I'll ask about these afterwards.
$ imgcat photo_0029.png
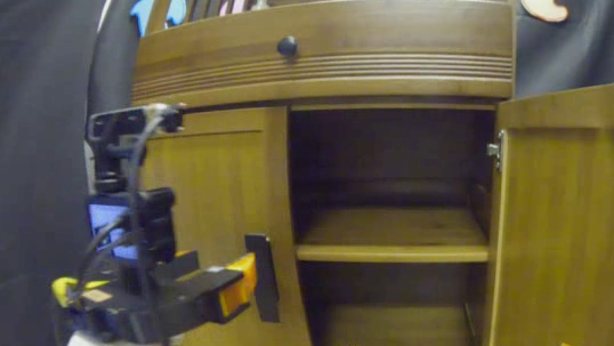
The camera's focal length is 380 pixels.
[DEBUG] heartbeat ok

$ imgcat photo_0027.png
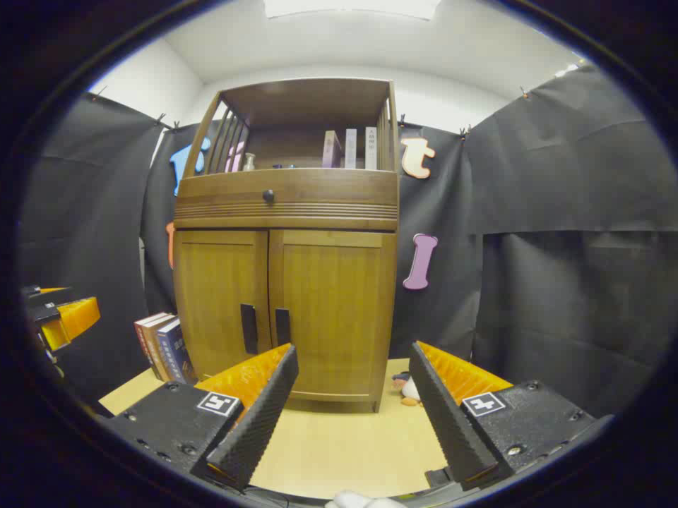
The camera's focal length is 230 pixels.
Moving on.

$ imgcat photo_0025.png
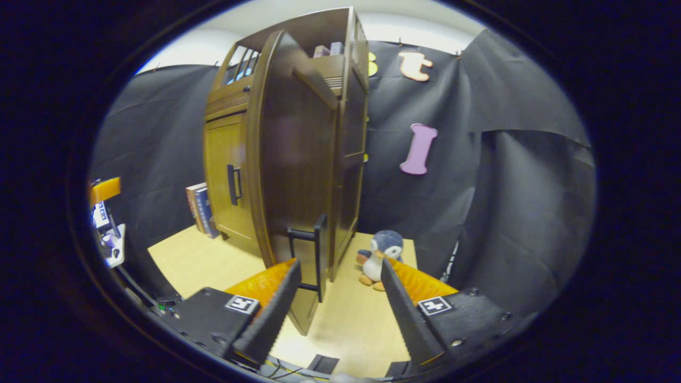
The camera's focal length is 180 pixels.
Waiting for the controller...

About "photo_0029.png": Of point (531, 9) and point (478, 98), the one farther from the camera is point (531, 9).
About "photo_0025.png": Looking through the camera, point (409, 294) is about 0.077 metres away.
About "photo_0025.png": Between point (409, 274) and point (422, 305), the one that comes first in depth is point (422, 305).
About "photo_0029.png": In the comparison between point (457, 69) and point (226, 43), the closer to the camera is point (457, 69).
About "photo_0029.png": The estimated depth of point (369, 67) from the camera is 0.468 metres.
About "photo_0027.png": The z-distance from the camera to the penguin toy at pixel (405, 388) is 0.607 metres.
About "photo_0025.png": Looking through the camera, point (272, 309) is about 0.062 metres away.
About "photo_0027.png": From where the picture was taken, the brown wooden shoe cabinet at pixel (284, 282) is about 0.489 metres away.
